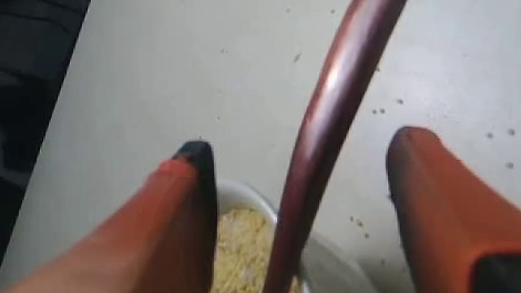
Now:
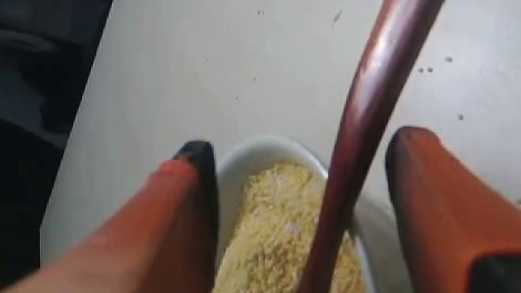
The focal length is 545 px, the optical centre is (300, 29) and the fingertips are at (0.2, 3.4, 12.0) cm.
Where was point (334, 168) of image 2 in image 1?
[284, 209]
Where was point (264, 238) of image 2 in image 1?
[220, 284]
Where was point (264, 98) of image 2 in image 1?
[226, 139]
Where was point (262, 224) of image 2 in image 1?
[218, 270]
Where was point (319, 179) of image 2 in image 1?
[271, 224]
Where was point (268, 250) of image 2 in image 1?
out of view
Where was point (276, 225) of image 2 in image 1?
[232, 271]
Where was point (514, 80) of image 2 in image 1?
[458, 122]
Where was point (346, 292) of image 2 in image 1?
out of view
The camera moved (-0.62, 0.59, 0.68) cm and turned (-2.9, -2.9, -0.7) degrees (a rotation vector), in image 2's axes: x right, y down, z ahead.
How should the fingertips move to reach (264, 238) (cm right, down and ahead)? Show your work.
Match in image 1: (220, 284)
Lens distortion: small
Without the rotation = (220, 284) rotated by (2.9, 2.9, 0.7) degrees = (247, 249)
Shift in x = 247 - 264 = -17 px
Pixels from centre = 247 - 300 = -53 px
Depth = (focal length * move right - pixels from centre * move ahead) / shift = (545 * (-0.62) - (-53) * 0.68) / (-17) = (-337.9 - (-36.04)) / (-17) = -301.86 / (-17) = 17.8 cm
Right of the camera = (x - centre x) * depth / focal length = (264 - 300) * 17.8 / 545 = -1.2 cm
Down from the camera = (y - centre y) * depth / focal length = (238 - 29) * 17.8 / 545 = 6.8 cm
Offset = (right, down, depth) - fingertips = (-1.2, 6.8, 17.8) - (0.2, 3.4, 12.0) = (-1.4, 3.4, 5.8) cm
Between the fingers? no
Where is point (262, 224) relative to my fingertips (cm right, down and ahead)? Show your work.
Match in image 1: (218, 270)
Lens distortion: small
Without the rotation = (218, 270) rotated by (2.9, 2.9, 0.7) degrees = (245, 235)
Shift in x = 245 - 262 = -17 px
Pixels from centre = 245 - 300 = -55 px
Depth = (focal length * move right - pixels from centre * move ahead) / shift = (545 * (-0.62) - (-55) * 0.68) / (-17) = (-337.9 - (-37.4)) / (-17) = -300.5 / (-17) = 17.7 cm
Right of the camera = (x - centre x) * depth / focal length = (262 - 300) * 17.7 / 545 = -1.2 cm
Down from the camera = (y - centre y) * depth / focal length = (224 - 29) * 17.7 / 545 = 6.3 cm
Offset = (right, down, depth) - fingertips = (-1.2, 6.3, 17.7) - (0.2, 3.4, 12.0) = (-1.4, 2.9, 5.7) cm
Between the fingers? no
